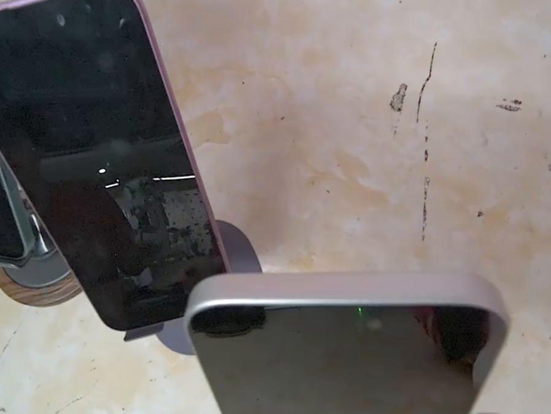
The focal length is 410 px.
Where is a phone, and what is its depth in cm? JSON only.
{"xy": [52, 60], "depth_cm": 14.8}
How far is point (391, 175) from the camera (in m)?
0.29
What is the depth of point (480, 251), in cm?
26.5
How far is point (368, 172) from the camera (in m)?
0.29
